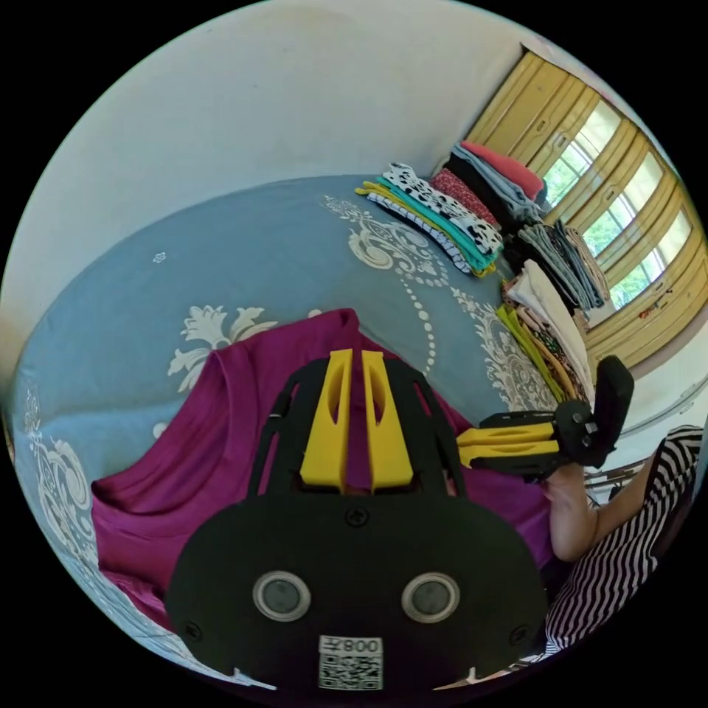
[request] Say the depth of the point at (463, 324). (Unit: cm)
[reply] Roughly 38.4 cm.
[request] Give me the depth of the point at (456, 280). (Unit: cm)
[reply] I'd estimate 45.5 cm.
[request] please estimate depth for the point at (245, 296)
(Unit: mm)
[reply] Around 255 mm.
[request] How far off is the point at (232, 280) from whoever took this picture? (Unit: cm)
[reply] Approximately 25.6 cm.
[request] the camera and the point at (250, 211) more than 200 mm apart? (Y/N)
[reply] Y
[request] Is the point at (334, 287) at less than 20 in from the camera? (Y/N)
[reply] Y
